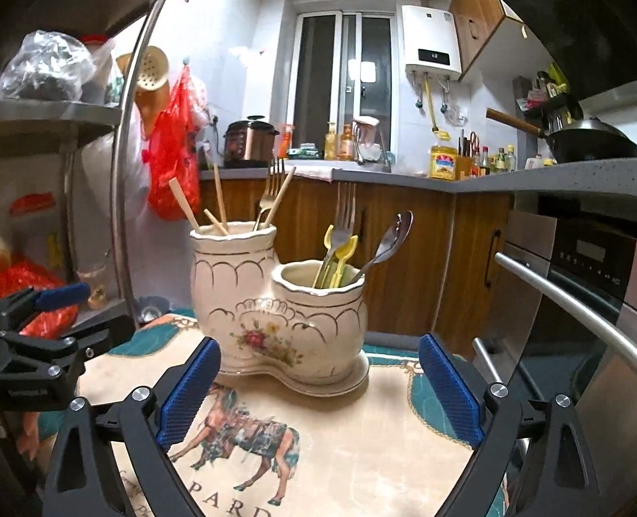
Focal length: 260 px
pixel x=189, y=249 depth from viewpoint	119.7 centimetres
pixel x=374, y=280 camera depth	108.1 centimetres
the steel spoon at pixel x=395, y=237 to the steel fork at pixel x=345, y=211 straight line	6.4 centimetres
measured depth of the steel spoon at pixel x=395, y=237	20.6 centimetres
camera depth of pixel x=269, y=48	130.1 centimetres
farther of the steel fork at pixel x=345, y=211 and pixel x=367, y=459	The steel fork at pixel x=345, y=211
